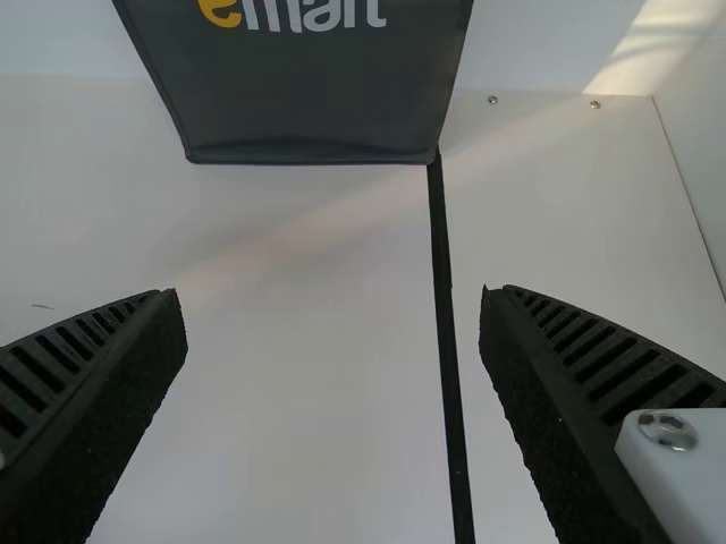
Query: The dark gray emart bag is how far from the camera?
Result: 41.7 centimeters
